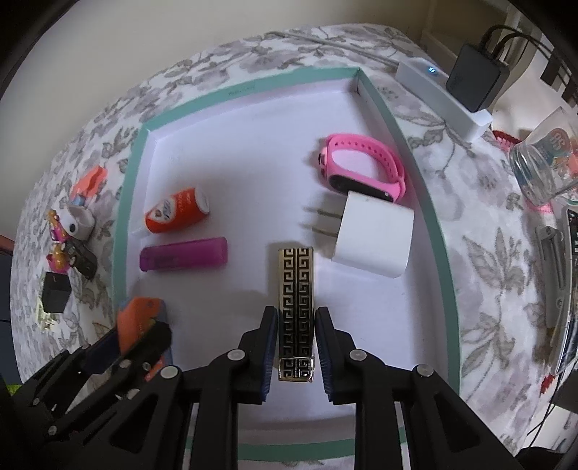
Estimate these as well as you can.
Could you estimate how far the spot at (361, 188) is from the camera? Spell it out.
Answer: thirteen centimetres
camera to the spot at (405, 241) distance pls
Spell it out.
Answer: eleven centimetres
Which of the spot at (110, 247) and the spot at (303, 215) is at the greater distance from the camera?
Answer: the spot at (110, 247)
